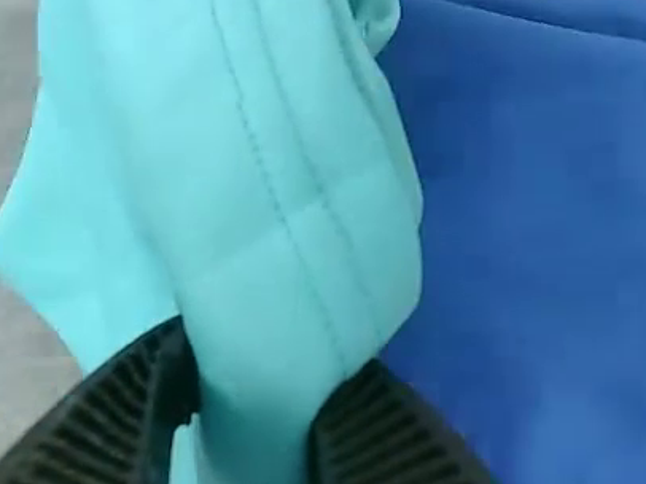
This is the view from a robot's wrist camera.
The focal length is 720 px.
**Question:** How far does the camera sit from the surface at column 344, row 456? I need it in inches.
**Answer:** The camera is separated from the surface at column 344, row 456 by 3.8 inches.

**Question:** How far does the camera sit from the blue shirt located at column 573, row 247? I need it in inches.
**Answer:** The camera is separated from the blue shirt located at column 573, row 247 by 9.0 inches.

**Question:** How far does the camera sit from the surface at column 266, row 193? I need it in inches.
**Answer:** The camera is separated from the surface at column 266, row 193 by 4.3 inches.

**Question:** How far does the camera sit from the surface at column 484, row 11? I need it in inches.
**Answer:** The camera is separated from the surface at column 484, row 11 by 9.1 inches.

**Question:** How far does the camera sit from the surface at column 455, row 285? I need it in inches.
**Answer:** The camera is separated from the surface at column 455, row 285 by 8.7 inches.

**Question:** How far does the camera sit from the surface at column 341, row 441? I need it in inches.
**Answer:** The camera is separated from the surface at column 341, row 441 by 3.9 inches.

